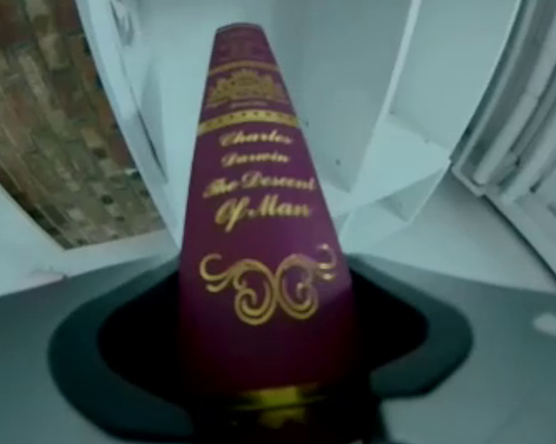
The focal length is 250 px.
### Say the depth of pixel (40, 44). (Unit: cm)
26.2 cm

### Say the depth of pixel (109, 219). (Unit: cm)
72.4 cm

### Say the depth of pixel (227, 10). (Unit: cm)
31.0 cm

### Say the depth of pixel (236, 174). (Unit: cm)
9.9 cm

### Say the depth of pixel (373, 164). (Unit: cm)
53.3 cm

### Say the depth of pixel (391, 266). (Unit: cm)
9.5 cm

